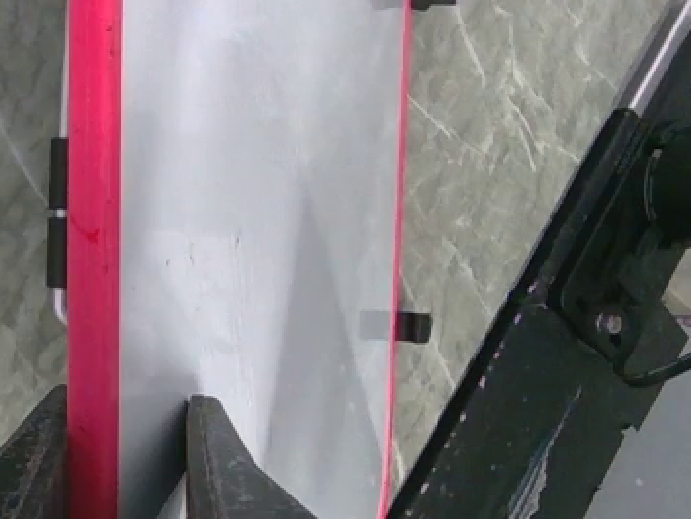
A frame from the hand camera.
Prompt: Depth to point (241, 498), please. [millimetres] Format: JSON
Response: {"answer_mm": 94}

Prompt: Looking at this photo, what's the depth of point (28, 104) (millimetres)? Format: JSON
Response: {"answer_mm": 300}

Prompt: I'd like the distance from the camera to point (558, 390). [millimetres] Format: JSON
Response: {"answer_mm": 478}

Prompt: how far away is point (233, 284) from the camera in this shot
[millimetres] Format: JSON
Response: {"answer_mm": 159}

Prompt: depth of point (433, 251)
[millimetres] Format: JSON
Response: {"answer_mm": 425}

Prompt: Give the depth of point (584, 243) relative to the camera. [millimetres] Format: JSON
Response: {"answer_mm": 475}

